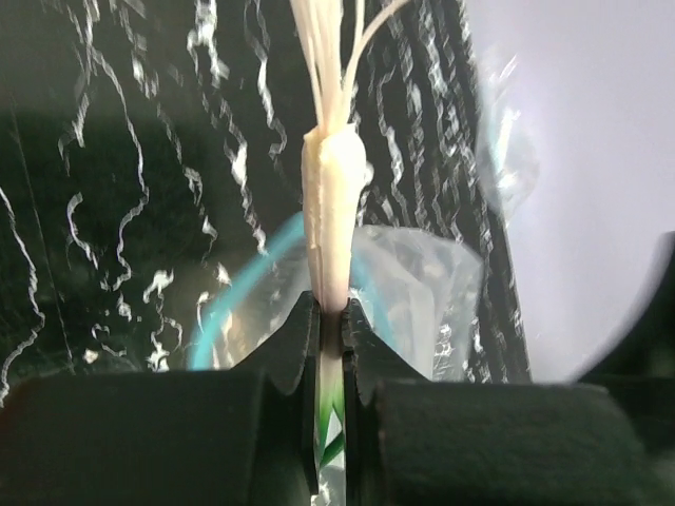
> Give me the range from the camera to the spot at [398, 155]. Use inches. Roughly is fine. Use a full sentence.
From where the picture was taken, the spot at [398, 155] is about 16 in away.
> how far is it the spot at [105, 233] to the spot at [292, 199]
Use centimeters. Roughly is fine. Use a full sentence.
The segment joining the spot at [105, 233] and the spot at [292, 199] has a length of 14 cm.
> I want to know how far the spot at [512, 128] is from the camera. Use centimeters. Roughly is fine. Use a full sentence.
From where the picture was taken, the spot at [512, 128] is about 57 cm away.
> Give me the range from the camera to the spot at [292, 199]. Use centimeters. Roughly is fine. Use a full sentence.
From the viewpoint of this photo, the spot at [292, 199] is 33 cm away.
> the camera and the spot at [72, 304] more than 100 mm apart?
Yep.
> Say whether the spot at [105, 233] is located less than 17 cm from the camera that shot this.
Nope.
